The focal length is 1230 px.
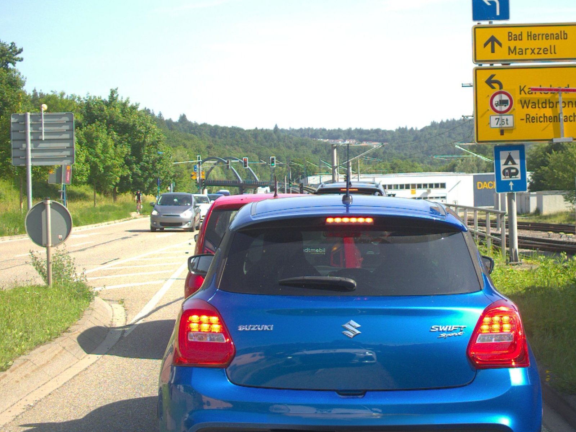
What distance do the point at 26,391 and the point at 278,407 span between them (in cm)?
438

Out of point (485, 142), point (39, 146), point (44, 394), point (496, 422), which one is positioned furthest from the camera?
point (39, 146)

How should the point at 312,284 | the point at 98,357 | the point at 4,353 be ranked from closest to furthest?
the point at 312,284, the point at 4,353, the point at 98,357

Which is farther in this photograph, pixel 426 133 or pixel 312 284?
pixel 426 133

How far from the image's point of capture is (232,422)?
520cm

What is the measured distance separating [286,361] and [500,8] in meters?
14.8

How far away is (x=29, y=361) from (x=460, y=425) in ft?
17.9

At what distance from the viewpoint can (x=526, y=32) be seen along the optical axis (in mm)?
19073

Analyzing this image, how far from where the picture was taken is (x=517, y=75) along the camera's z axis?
62.7 ft

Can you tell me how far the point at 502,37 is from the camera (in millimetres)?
19118

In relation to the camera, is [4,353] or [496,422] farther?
[4,353]

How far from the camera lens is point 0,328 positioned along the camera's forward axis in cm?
1135

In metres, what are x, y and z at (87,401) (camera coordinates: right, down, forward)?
(-1.45, 1.34, 8.97)

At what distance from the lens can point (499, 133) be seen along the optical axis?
62.8 ft

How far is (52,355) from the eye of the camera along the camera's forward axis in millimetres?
10312

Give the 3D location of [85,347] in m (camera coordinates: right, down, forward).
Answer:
(-1.86, 1.19, 11.32)

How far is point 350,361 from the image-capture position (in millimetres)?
5231

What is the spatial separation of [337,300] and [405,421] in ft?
1.92

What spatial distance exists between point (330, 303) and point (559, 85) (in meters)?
14.5

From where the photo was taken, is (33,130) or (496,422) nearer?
(496,422)

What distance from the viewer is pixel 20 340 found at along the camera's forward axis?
35.7ft

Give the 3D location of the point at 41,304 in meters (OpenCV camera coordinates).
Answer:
(-2.59, 0.93, 13.01)

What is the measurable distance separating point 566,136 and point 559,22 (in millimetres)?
1820
